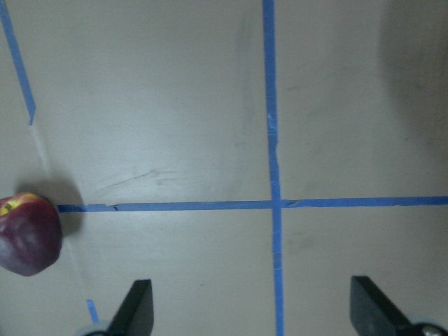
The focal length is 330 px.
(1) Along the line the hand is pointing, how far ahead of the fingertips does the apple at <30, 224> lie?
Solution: Something like 0.162 m.
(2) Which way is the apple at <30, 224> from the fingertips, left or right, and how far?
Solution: 0.207 m to the left, more or less.
